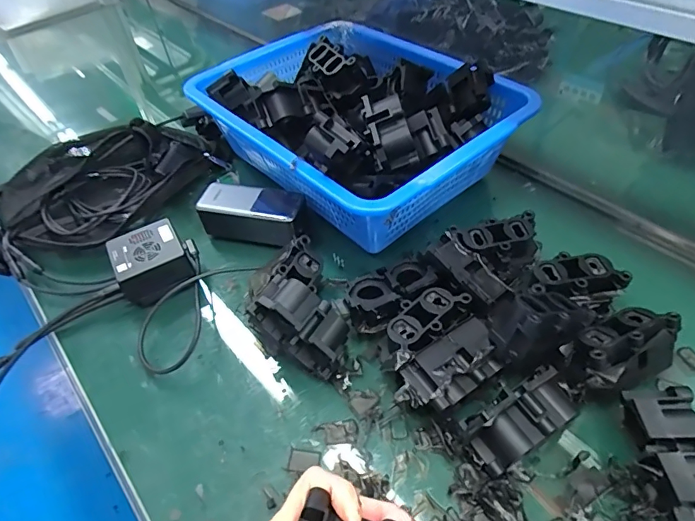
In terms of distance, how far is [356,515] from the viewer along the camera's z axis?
248 mm

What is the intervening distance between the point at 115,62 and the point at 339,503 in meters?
1.62

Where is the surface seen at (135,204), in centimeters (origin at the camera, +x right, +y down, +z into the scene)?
(-28.8, -7.6, 62.0)

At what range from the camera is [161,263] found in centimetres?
50.2

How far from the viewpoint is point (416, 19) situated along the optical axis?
2.559ft

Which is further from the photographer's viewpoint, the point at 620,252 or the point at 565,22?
the point at 565,22

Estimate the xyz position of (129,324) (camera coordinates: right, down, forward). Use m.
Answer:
(-0.246, 0.072, 0.515)

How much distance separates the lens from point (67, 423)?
4.282 ft

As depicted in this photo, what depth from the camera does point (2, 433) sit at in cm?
127.5

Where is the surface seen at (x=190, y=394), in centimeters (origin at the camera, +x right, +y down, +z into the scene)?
(-15.4, 13.2, 44.9)

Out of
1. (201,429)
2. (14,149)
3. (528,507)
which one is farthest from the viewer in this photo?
(14,149)

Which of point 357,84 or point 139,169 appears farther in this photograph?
point 139,169

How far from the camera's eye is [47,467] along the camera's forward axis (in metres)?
1.22

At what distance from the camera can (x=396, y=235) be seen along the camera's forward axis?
542 mm

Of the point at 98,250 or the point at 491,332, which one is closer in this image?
the point at 491,332

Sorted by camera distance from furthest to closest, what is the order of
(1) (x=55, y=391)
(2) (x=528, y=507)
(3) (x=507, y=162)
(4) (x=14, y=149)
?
(1) (x=55, y=391) > (4) (x=14, y=149) > (3) (x=507, y=162) > (2) (x=528, y=507)

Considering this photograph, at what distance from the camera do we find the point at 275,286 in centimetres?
45.0

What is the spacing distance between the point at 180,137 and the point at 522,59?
58.0cm

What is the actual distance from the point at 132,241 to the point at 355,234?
0.26 metres

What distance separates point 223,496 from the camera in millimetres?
381

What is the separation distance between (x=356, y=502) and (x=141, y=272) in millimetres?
358

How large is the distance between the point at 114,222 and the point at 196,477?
0.37m

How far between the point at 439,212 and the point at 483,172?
0.292 feet
